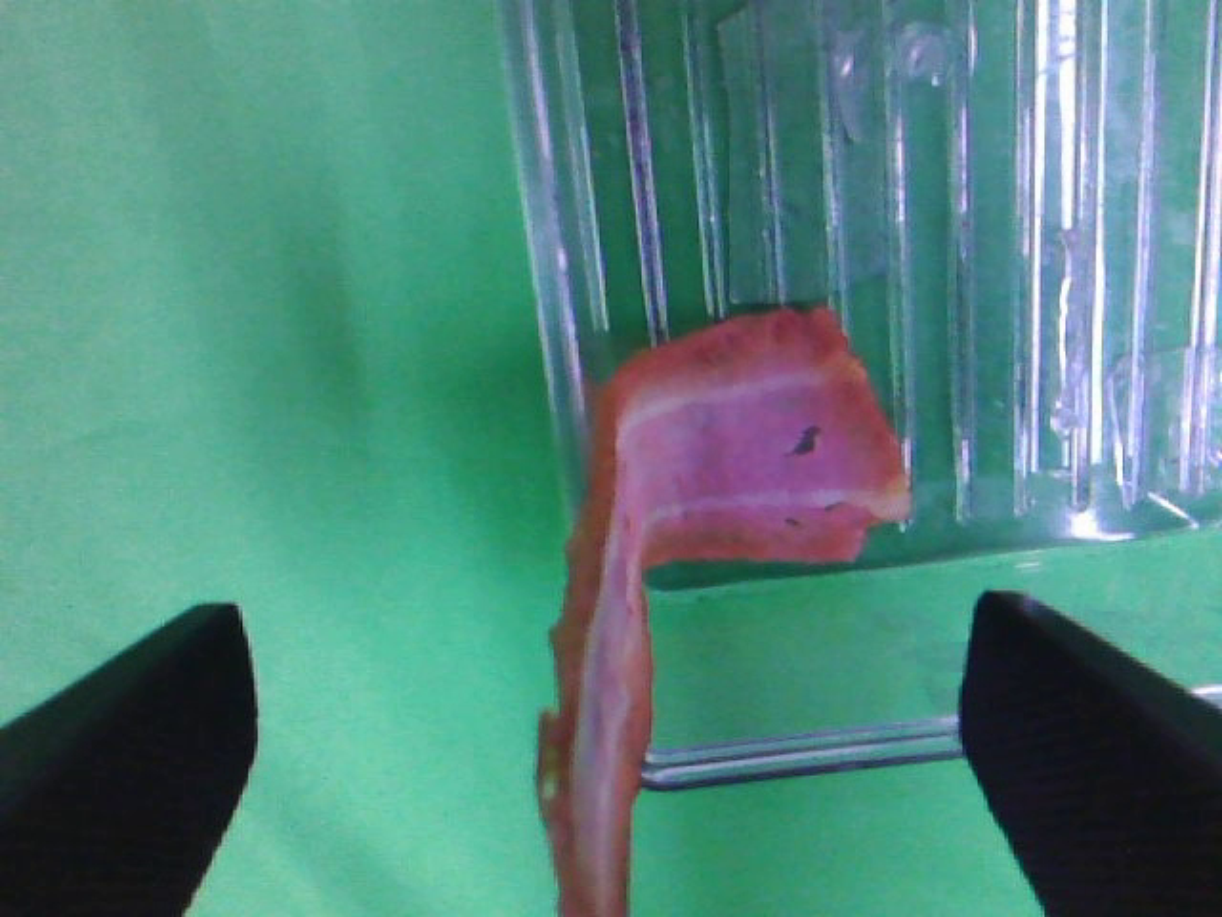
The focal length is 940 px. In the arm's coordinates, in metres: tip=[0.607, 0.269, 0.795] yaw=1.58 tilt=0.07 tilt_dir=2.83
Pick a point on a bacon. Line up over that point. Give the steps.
Bacon: pixel (745, 440)
Going straight down, the gripper lands at: (607, 664)
Gap right in the image: about 0.027 m
Gap up in the image: about 0.011 m
Image right, in the arm's axes = (cos(yaw), sin(yaw)) = (cos(1.58), sin(1.58)) = (-0.009, 1.000)
Image up, in the arm's axes = (-sin(yaw), cos(yaw)) = (-1.000, -0.009)
Move = gap right * image right + gap up * image up = 0.027 * (-0.009, 1.000) + 0.011 * (-1.000, -0.009) = (-0.011, 0.027) m
New position = tip + move = (0.607, 0.269) + (-0.011, 0.027) = (0.596, 0.296) m
Distance to move = sqrt((-0.011)^2 + 0.027^2) = 0.029 m
Lined up to begin with (within 0.02 m)? 0.029 >= 0.02, so no
